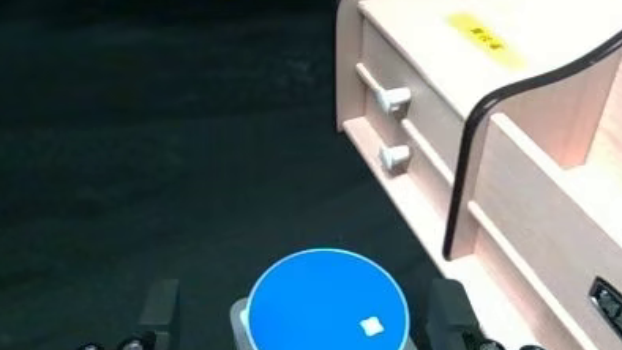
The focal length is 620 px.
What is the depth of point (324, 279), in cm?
21.3
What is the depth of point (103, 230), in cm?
30.8
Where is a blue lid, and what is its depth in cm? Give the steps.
Location: (329, 314)
Edge pixels: (248, 319), (408, 319)
Size in pixels = 408 - 248 = 160 px
Physical size ≈ 5.1 cm
Depth = focal length * physical size / size in pixels = 620 * 5.1 / 160 = 19.8 cm
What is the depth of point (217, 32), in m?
0.45
